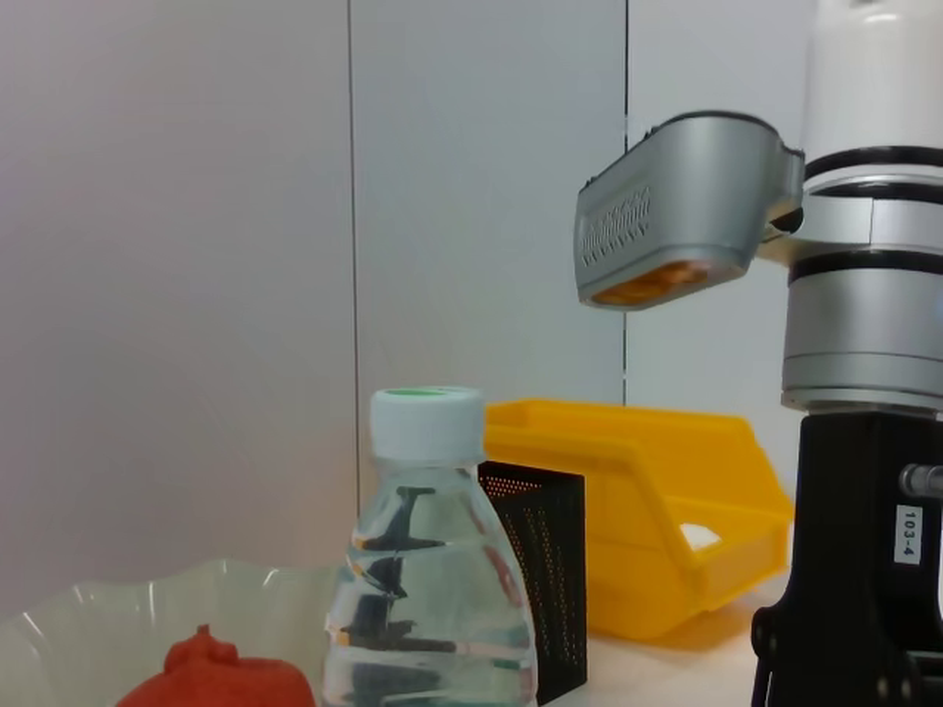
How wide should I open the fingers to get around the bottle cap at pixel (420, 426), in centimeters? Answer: 2.1 cm
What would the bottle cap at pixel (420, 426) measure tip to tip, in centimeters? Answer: 3.0 cm
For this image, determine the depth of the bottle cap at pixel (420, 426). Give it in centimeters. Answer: 23.2 cm
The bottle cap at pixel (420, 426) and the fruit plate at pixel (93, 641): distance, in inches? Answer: 12.0 in
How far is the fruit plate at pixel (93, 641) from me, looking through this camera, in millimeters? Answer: 451 mm
